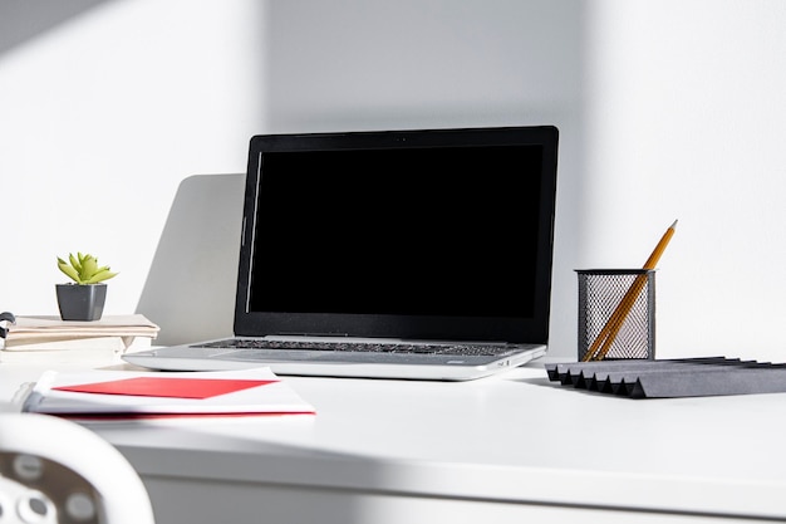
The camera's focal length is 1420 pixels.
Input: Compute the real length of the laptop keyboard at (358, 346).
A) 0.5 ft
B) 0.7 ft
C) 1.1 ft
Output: C) 1.1 ft
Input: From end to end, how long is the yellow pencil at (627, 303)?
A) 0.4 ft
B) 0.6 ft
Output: B) 0.6 ft
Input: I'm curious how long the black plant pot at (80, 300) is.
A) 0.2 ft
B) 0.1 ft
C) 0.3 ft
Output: A) 0.2 ft
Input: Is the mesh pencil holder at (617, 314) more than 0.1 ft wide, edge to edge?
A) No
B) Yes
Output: B) Yes
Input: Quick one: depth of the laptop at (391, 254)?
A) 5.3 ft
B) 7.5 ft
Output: A) 5.3 ft
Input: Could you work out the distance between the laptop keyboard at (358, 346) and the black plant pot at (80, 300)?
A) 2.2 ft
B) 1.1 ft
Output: B) 1.1 ft
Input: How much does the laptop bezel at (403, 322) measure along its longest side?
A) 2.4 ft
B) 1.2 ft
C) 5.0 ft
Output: B) 1.2 ft
